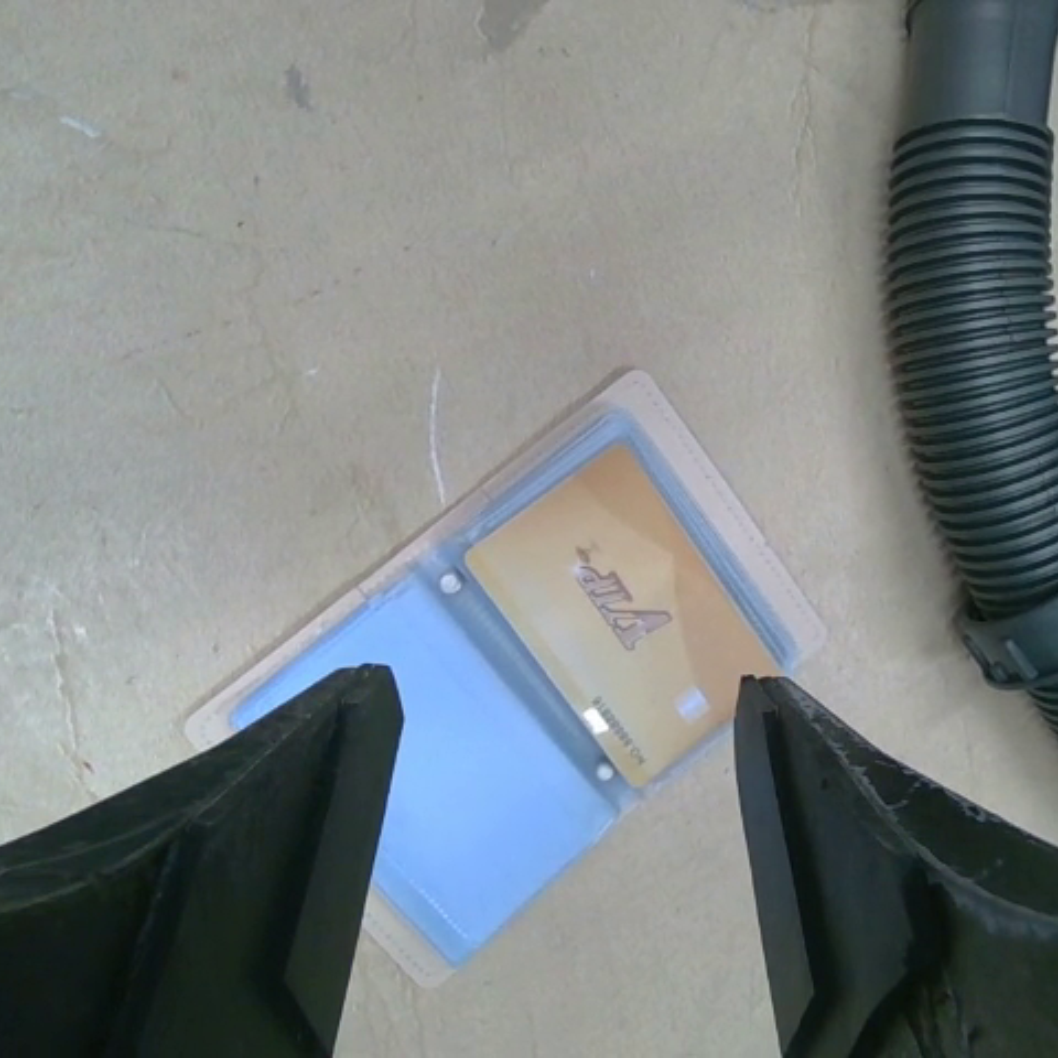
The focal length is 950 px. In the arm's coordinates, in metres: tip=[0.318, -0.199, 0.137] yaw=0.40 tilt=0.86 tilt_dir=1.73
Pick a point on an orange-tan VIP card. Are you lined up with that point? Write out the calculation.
Orange-tan VIP card: pixel (602, 585)
Where the gripper would land, going straight down: (463, 612)
Gap right in the picture ≈ 0.037 m
Gap up in the picture ≈ 0.008 m
Picture right, in the arm's axes = (cos(yaw), sin(yaw)) = (cos(0.40), sin(0.40)) = (0.921, 0.389)
Picture up, in the arm's axes = (-sin(yaw), cos(yaw)) = (-0.389, 0.921)
Move = gap right × picture right + gap up × picture up = 0.037 × (0.921, 0.389) + 0.008 × (-0.389, 0.921) = (0.031, 0.022) m
Goal = tip + move = (0.318, -0.199) + (0.031, 0.022) = (0.349, -0.177) m
Distance to move = √(0.031² + 0.022²) = 0.038 m
Lined up (within 0.02 m)? 0.038 ≥ 0.02, so no
